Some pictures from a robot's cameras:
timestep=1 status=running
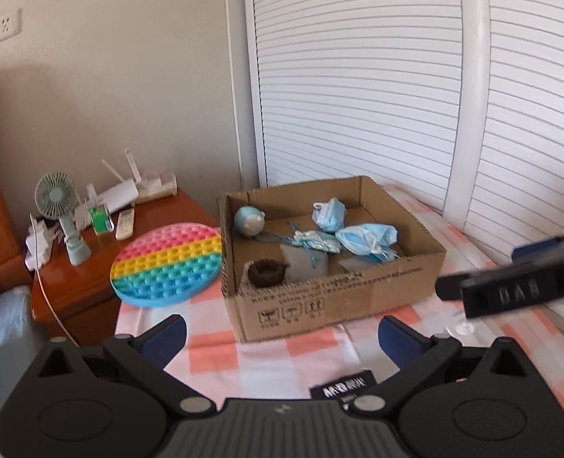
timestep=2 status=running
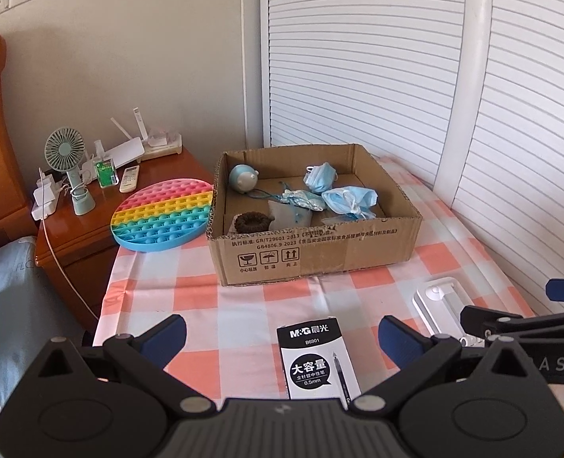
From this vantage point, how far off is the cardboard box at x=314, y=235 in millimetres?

323 millimeters.

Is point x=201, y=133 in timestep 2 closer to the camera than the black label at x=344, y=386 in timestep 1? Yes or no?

No.

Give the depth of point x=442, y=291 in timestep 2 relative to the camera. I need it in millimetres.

308 millimeters.

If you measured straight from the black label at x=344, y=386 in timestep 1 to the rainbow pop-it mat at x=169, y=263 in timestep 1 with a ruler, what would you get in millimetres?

313 millimeters.

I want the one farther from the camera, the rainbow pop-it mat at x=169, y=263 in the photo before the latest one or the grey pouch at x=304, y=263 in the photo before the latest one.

The rainbow pop-it mat.

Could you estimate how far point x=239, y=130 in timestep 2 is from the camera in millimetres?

1091 millimeters.

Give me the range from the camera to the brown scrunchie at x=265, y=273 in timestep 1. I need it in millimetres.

377 millimeters.

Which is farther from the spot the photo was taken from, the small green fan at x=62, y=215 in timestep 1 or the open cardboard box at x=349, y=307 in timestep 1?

The small green fan.

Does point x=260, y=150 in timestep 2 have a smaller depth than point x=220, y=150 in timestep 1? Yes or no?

Yes.

